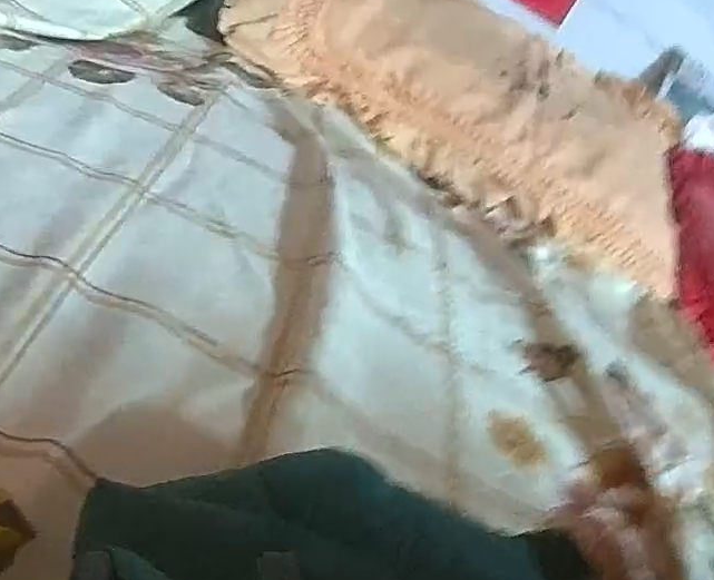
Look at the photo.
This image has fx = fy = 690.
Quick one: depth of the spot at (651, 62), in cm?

104.8

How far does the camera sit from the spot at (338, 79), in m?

0.768

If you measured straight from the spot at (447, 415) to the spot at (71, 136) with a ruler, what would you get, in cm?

27.5

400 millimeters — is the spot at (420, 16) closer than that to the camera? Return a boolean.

False

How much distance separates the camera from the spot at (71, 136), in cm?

39.1

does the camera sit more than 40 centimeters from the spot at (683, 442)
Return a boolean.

True

